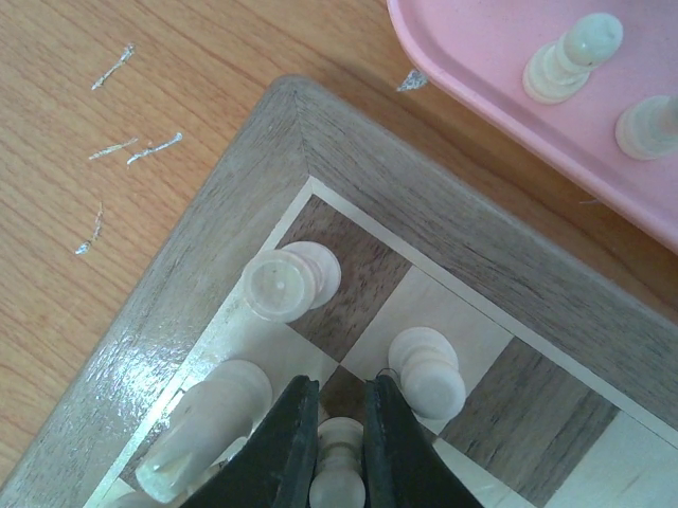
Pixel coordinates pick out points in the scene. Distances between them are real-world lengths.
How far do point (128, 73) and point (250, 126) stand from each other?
0.196 feet

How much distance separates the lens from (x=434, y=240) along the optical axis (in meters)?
0.10

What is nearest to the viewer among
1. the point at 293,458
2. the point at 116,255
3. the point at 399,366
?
the point at 293,458

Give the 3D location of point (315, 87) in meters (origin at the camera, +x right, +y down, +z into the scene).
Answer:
(-0.006, -0.041, 0.103)

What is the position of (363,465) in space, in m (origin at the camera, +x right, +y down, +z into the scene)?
(0.005, 0.044, 0.086)

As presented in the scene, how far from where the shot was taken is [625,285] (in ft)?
0.39

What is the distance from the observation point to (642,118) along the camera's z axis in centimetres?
10.7

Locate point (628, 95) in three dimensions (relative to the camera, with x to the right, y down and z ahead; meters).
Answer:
(0.081, -0.044, 0.115)

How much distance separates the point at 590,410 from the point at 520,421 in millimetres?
16

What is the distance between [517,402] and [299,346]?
5.4 centimetres

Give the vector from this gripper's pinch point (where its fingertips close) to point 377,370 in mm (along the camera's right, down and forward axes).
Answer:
(8, -5, 6)

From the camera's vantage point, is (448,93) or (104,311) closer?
(448,93)

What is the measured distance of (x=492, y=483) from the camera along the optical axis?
99 mm

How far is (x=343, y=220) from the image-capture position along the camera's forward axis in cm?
10.2

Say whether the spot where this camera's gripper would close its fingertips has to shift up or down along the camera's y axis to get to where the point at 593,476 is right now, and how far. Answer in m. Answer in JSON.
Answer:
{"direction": "down", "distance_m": 0.019}

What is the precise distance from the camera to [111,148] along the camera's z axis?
5.27 inches

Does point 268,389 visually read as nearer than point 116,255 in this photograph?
Yes

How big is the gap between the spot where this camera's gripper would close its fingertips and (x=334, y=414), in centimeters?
1.0

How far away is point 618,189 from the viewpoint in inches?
4.51

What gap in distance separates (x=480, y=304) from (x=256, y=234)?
57mm

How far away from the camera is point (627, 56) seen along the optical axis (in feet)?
0.38

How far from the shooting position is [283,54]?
128 millimetres

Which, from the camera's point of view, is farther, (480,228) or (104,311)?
(104,311)

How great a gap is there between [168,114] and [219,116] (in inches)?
0.67

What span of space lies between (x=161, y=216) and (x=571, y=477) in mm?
134

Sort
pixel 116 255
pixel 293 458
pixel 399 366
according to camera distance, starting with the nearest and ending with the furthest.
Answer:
pixel 293 458 < pixel 399 366 < pixel 116 255

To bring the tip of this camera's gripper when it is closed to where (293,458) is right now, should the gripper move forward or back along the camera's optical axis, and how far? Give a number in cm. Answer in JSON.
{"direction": "back", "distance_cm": 3.4}
